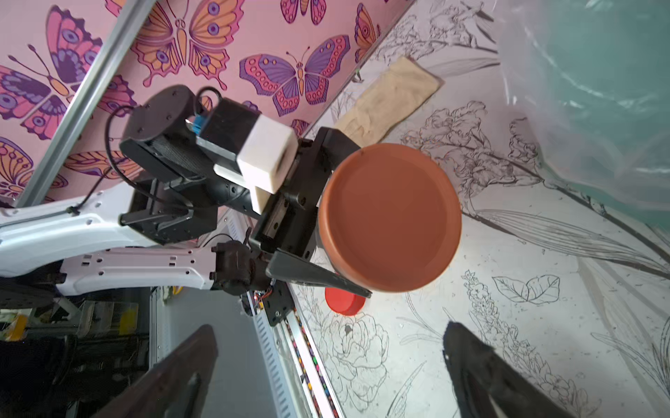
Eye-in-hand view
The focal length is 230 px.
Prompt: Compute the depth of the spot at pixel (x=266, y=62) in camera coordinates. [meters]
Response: 0.568

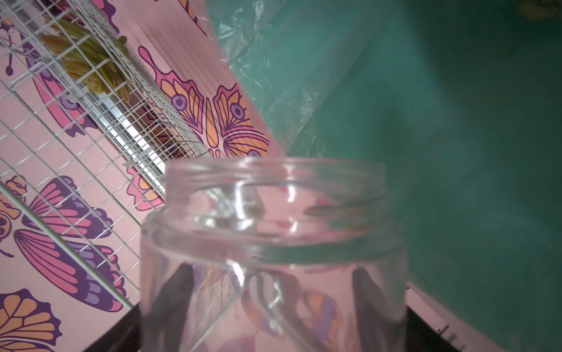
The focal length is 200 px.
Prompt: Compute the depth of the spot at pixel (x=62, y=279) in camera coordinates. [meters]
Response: 0.300

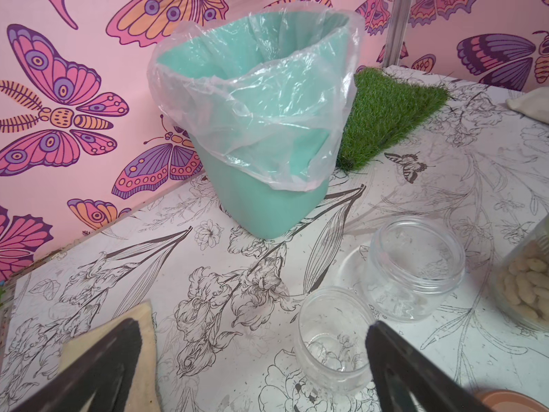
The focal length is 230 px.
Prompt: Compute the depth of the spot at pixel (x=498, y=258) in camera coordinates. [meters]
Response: 0.343

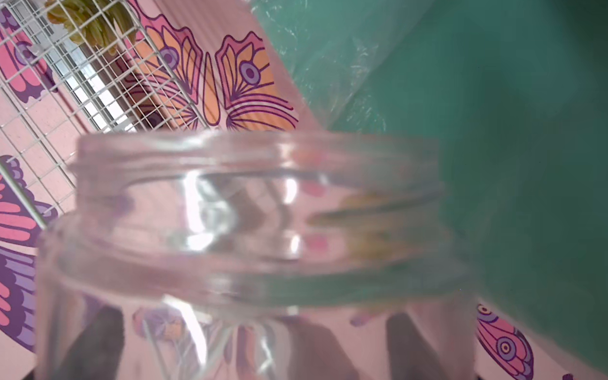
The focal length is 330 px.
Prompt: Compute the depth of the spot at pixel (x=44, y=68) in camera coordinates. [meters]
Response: 0.286

